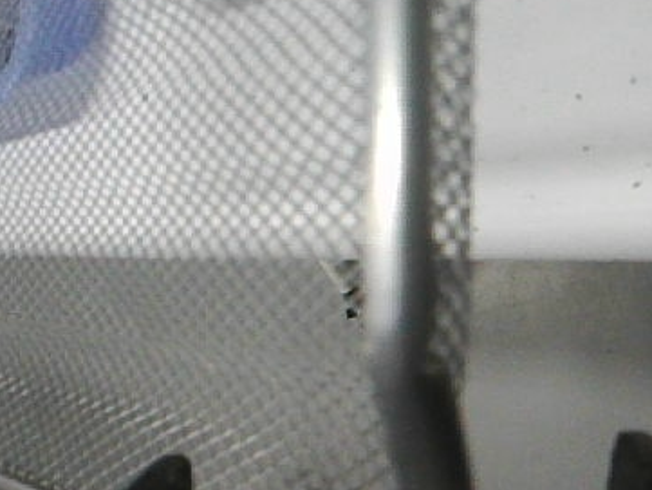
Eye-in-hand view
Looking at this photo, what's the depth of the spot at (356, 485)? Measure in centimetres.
I'd estimate 19.5 centimetres.
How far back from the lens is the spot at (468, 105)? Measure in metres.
Roughly 0.228 metres.
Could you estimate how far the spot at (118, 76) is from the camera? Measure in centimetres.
Maybe 36.1 centimetres.
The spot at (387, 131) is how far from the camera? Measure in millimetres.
Estimated at 70 millimetres.
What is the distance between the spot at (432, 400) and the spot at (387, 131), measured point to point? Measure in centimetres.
Around 2.2 centimetres, point to point.
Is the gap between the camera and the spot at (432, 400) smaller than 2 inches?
No
